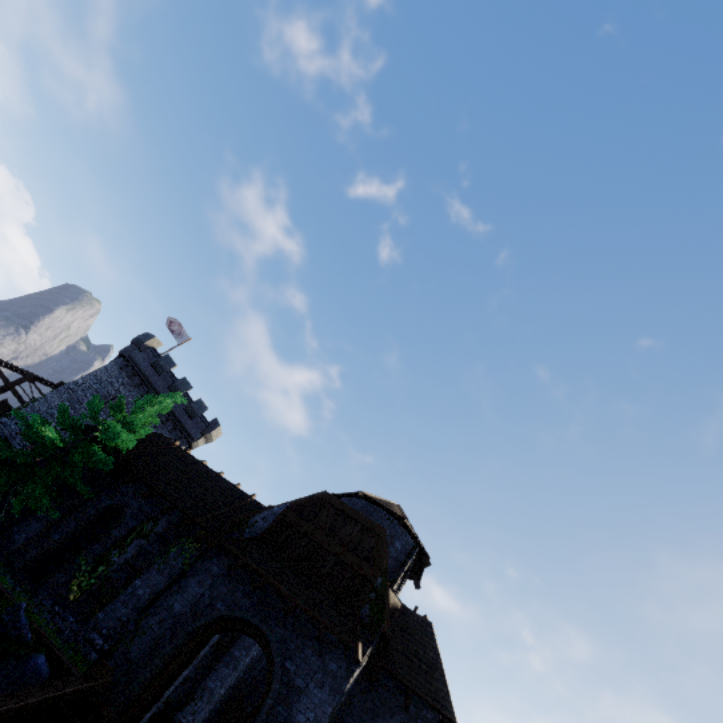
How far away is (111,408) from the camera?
65.7ft

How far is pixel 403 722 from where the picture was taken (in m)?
13.9

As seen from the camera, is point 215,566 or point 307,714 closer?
point 307,714

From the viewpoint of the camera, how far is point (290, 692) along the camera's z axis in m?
11.9

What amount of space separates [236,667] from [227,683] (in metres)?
0.69

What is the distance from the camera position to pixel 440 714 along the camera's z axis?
13711 mm

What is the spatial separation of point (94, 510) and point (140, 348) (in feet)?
76.1

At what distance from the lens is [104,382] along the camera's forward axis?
37566 millimetres

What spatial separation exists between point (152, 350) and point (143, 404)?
2205cm

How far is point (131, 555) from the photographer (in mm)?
17645

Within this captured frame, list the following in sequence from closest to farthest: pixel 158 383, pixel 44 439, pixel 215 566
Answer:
pixel 215 566 < pixel 44 439 < pixel 158 383

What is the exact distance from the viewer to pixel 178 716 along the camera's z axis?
17.6 m

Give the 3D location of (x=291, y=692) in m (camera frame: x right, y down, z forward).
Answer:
(-2.00, 9.55, 11.95)

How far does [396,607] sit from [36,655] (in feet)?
42.5

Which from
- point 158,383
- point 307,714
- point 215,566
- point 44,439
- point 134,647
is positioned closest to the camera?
point 307,714

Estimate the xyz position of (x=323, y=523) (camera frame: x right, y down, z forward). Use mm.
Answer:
(-1455, 6324, 16344)

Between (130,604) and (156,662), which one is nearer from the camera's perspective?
(156,662)

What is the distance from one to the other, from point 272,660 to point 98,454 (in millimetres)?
11752

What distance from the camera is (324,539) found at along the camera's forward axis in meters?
15.7

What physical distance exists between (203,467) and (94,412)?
6.21m

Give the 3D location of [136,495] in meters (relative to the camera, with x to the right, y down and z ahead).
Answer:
(-10.46, 6.32, 20.03)

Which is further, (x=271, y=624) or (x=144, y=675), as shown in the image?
(x=271, y=624)

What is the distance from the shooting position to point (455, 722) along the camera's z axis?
531 inches
